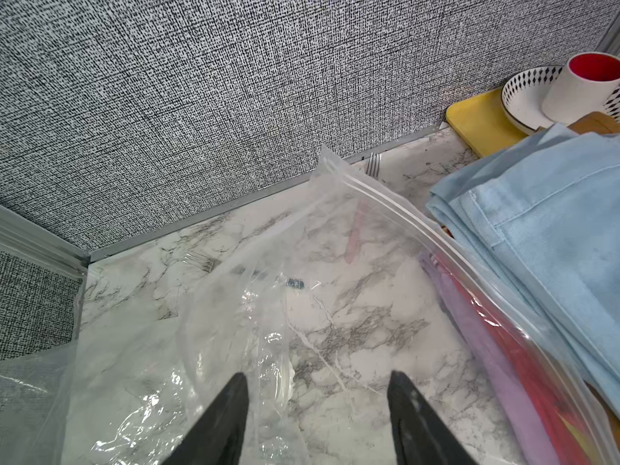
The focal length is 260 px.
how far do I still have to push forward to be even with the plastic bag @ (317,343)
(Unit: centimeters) 20.7 cm
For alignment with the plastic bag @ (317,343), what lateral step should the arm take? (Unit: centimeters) right: 0.7 cm
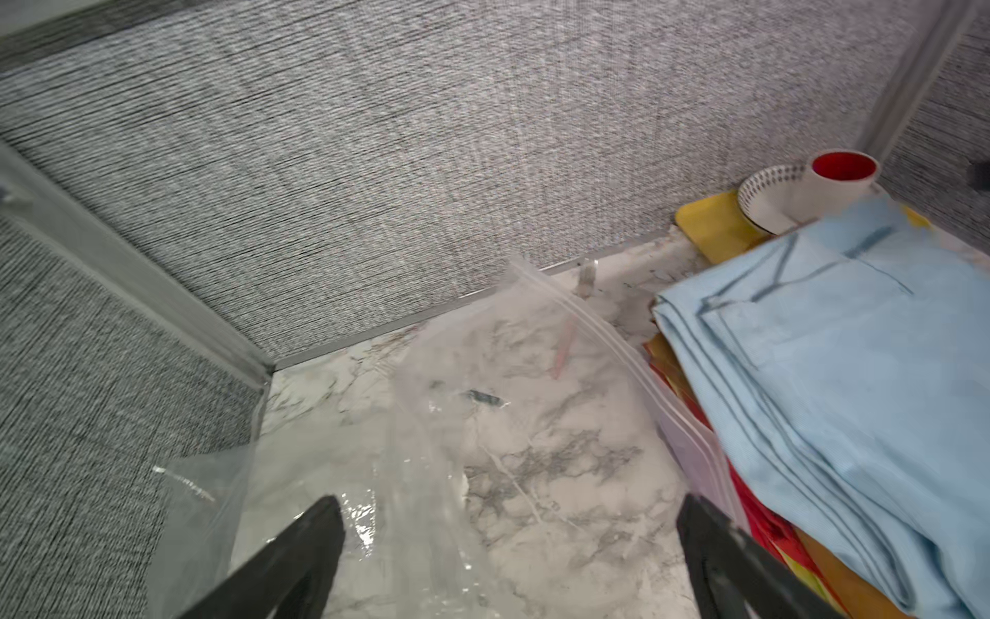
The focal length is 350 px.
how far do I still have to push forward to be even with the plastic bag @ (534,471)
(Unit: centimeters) 23.7 cm
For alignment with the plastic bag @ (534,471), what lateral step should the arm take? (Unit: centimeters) right: 3.7 cm
